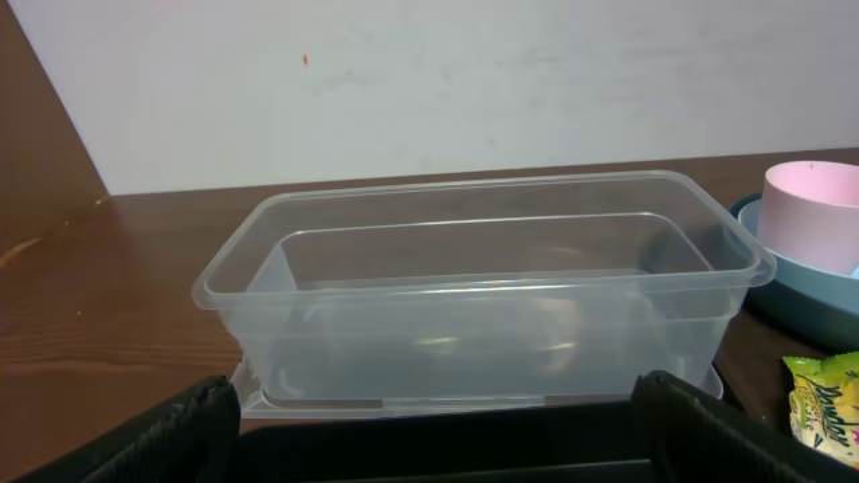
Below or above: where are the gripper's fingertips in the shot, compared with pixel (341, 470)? above
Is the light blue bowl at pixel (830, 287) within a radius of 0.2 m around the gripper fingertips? no
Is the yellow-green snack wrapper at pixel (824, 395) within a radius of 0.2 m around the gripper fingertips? no
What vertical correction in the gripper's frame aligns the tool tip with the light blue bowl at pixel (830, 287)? 0.080 m down
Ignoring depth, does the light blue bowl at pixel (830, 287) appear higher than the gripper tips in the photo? yes
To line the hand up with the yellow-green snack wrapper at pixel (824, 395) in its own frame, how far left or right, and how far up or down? 0.232 m to the right / 0.121 m down
